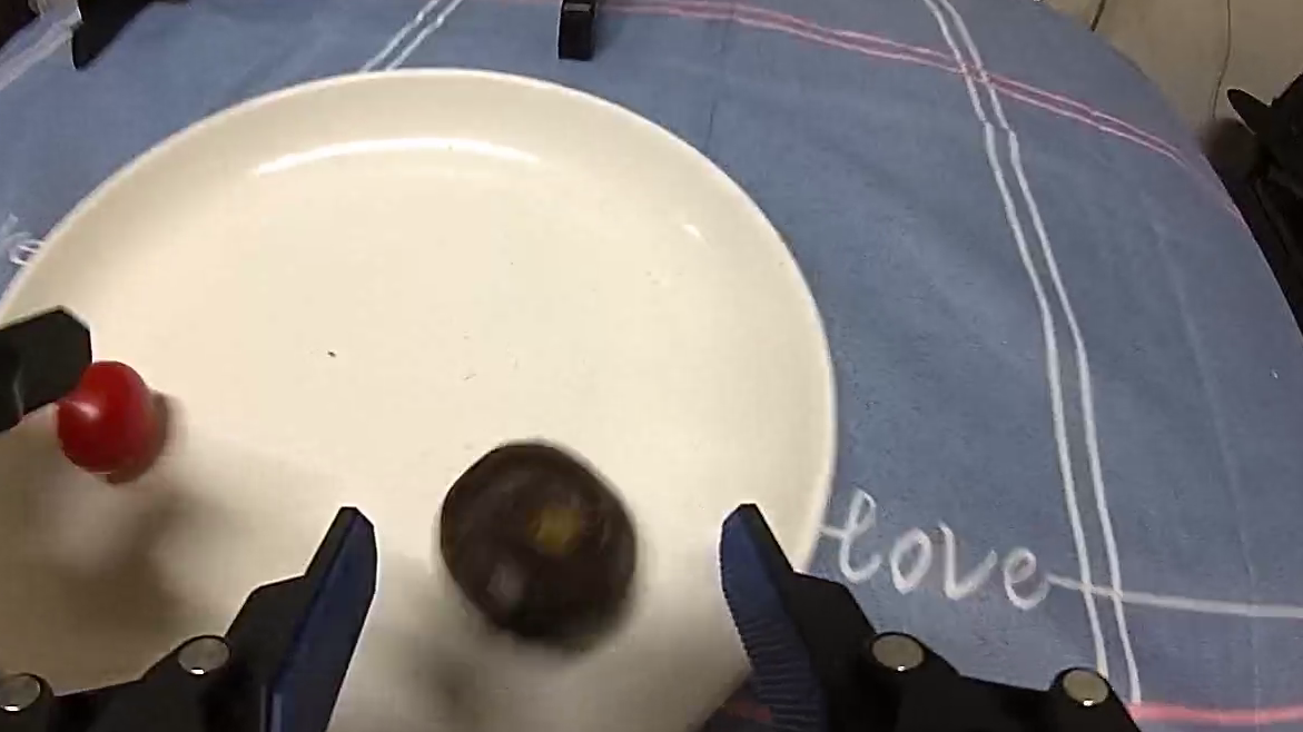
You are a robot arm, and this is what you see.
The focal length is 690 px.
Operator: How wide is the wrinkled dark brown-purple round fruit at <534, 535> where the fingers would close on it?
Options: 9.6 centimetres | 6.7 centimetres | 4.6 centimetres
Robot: 4.6 centimetres
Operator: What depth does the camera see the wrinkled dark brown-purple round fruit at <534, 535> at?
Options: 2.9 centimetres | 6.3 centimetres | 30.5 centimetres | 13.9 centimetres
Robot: 13.9 centimetres
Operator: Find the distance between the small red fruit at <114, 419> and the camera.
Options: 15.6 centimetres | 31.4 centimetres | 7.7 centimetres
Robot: 15.6 centimetres
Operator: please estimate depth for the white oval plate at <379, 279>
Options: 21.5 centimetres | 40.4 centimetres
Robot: 21.5 centimetres
